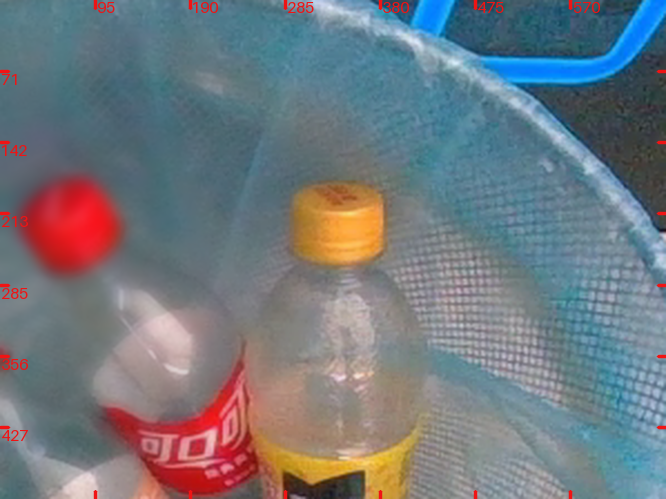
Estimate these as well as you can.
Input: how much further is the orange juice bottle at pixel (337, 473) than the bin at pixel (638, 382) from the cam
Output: 62mm.
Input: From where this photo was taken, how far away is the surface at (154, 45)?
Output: 259mm.
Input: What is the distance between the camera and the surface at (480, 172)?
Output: 262mm.
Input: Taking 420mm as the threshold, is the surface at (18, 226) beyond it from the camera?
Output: Nope.
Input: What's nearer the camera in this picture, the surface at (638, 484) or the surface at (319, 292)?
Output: The surface at (638, 484).
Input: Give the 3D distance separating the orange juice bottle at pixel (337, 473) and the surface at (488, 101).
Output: 132mm.
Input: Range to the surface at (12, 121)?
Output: 259mm.
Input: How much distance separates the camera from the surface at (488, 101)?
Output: 253mm.
